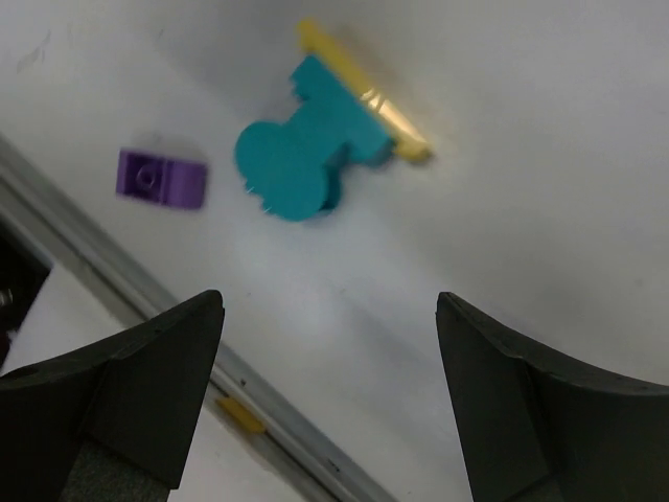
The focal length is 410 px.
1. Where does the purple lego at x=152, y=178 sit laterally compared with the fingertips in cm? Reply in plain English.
Compared with the fingertips, the purple lego at x=152, y=178 sits off to the side by 12.0 cm to the left.
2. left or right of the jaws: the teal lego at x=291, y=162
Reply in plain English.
To center on the teal lego at x=291, y=162, the arm must translate left.
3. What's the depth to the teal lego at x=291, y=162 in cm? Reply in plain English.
The distance between the camera and the teal lego at x=291, y=162 comes out to 22.5 cm.
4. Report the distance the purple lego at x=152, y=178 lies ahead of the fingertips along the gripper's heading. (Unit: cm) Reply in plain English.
The axial distance from the jaws to the purple lego at x=152, y=178 is 12.3 cm.
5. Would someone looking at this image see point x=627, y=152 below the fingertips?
No.
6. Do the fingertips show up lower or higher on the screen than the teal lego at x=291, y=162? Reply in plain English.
The fingertips are lower in the picture.
